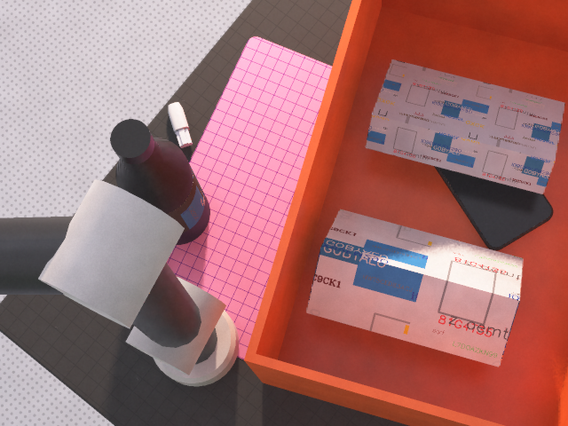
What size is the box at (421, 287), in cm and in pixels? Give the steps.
True span: about 16.4 cm
Opposite edges: (318, 258), (515, 313)
Apparent span = sqrt((515 - 318)^2 + (313 - 258)^2) = 205 px
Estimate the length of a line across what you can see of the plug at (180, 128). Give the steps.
True span: about 4.3 cm
Opposite edges: (173, 103), (186, 145)
Apparent span = sqrt((186 - 173)^2 + (145 - 103)^2) = 44 px
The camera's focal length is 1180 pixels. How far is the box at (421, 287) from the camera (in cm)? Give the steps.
Distance = focal length * true span / apparent span = 1180 * 16.4 / 205 = 94.4 cm
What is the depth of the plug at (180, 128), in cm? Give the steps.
Distance = focal length * true span / apparent span = 1180 * 4.3 / 44 = 115.3 cm
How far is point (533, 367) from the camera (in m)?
1.037
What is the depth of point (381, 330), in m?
0.982
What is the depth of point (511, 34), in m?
1.103
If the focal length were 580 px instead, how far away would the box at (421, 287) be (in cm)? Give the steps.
Distance = focal length * true span / apparent span = 580 * 16.4 / 205 = 46.4 cm
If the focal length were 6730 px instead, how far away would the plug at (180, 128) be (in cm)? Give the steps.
Distance = focal length * true span / apparent span = 6730 * 4.3 / 44 = 657.7 cm
